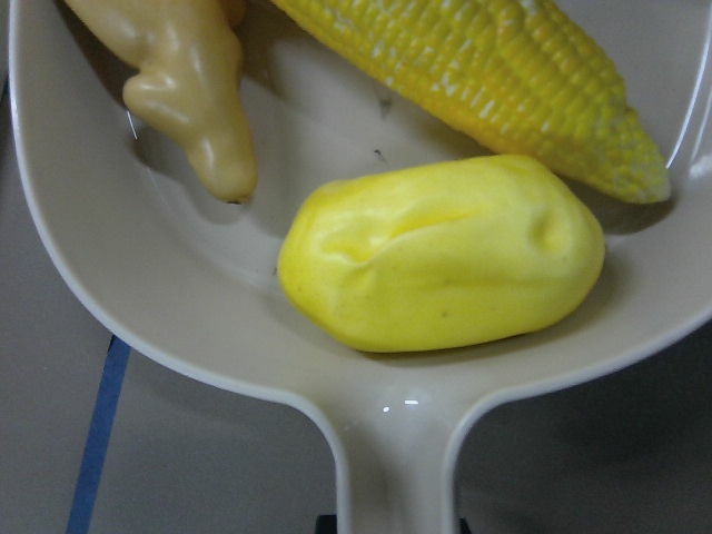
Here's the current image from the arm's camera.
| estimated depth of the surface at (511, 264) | 5 in. |
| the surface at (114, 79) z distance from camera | 7 in. |
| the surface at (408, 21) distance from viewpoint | 5 in. |
